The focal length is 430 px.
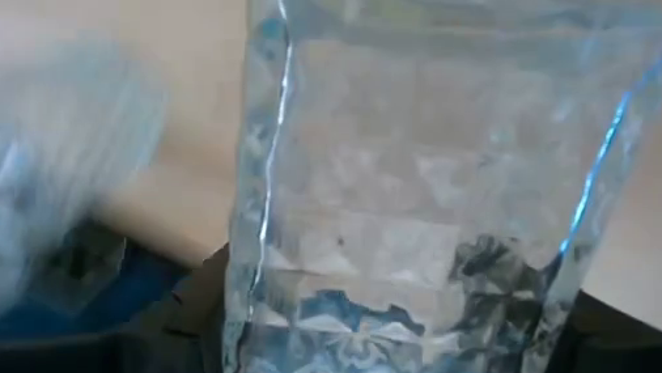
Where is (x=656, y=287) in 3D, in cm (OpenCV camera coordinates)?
(12.3, 3.8, 16.0)

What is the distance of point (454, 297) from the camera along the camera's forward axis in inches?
2.74

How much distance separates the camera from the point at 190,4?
17.1 cm

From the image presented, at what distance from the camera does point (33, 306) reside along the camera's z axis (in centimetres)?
25.5

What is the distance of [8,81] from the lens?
25.4 centimetres

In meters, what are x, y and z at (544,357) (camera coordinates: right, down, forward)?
(0.035, 0.028, 0.068)

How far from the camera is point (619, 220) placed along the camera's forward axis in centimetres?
15.1

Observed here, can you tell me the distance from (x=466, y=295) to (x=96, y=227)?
27.7cm

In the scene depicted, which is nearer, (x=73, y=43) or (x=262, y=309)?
(x=262, y=309)

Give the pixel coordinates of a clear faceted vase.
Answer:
(433, 204)

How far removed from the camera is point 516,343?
0.247 ft

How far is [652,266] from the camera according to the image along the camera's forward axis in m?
0.156

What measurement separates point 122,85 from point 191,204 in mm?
75

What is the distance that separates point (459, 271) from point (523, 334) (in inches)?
0.66

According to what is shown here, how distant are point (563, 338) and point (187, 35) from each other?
0.574 ft

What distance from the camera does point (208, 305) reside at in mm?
68

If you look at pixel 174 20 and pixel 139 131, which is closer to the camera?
pixel 174 20

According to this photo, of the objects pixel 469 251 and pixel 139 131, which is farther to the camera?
pixel 139 131
